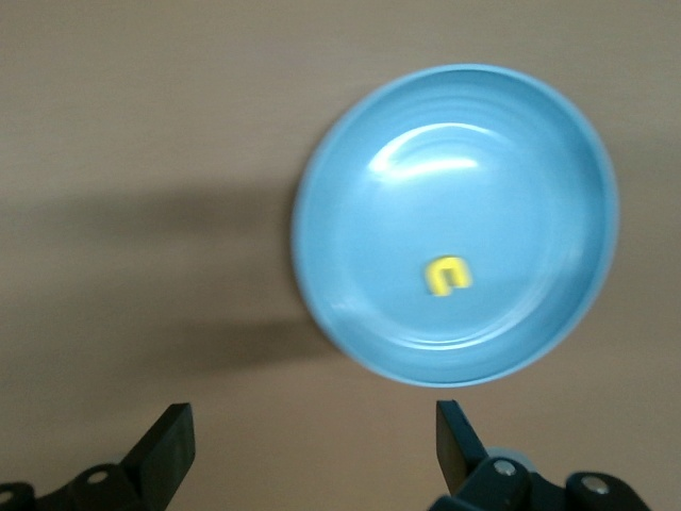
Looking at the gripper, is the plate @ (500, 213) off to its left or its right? Right.
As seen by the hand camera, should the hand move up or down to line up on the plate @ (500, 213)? Up.
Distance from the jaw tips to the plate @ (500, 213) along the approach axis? Approx. 11.2cm.
